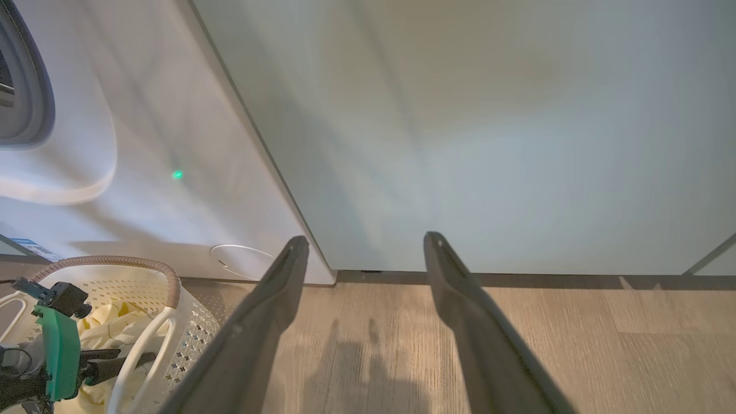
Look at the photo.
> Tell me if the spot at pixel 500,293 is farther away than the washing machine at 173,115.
Yes
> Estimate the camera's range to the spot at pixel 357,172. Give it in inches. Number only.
8.9
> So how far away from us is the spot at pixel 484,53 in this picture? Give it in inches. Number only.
5.9
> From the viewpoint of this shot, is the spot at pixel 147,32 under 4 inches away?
No
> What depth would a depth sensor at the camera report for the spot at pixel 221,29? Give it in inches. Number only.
5.9
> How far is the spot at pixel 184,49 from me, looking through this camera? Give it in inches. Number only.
6.3
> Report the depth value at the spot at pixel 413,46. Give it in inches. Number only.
5.9
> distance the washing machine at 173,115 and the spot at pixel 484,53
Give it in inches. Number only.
8.1
